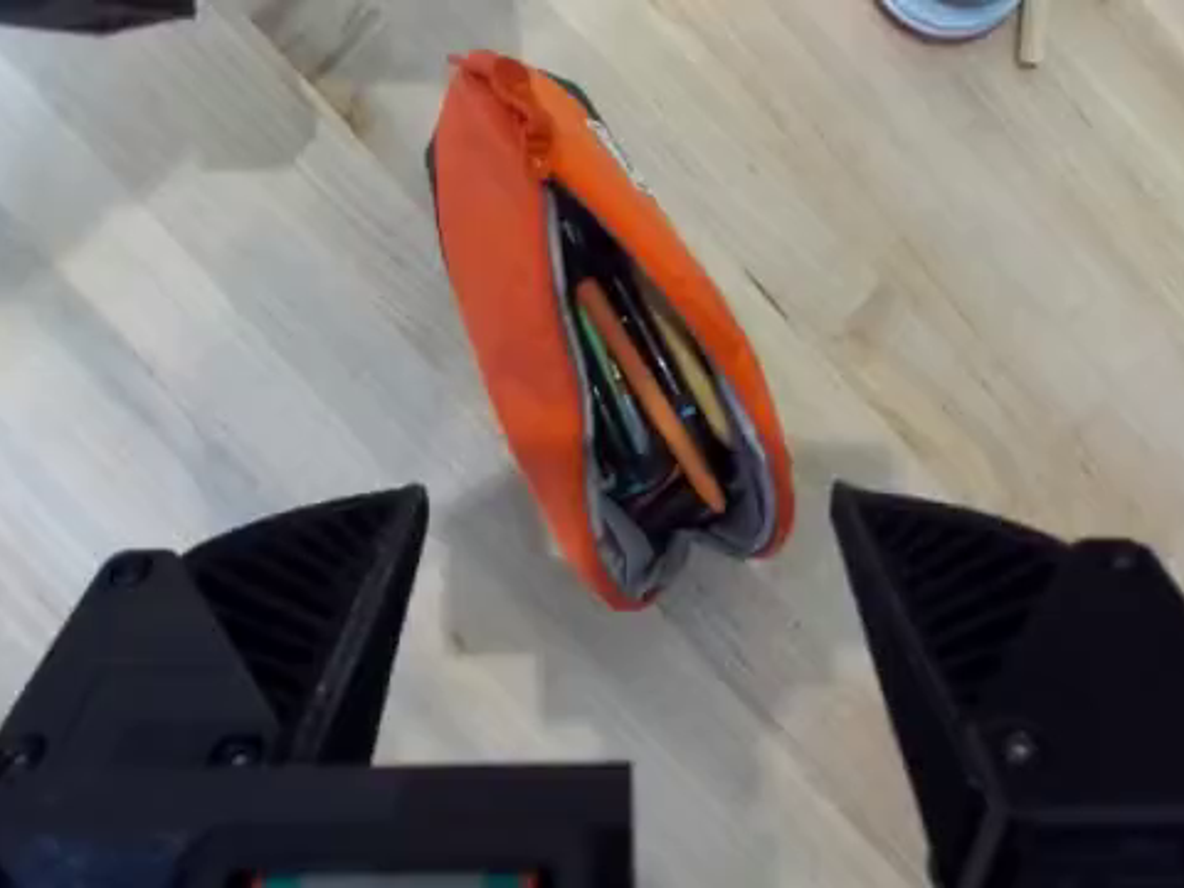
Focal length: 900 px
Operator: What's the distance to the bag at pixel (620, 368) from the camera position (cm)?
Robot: ~37.7cm
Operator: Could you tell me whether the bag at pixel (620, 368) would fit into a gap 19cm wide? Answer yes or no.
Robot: yes
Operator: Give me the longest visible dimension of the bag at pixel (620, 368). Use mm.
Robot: ~212mm
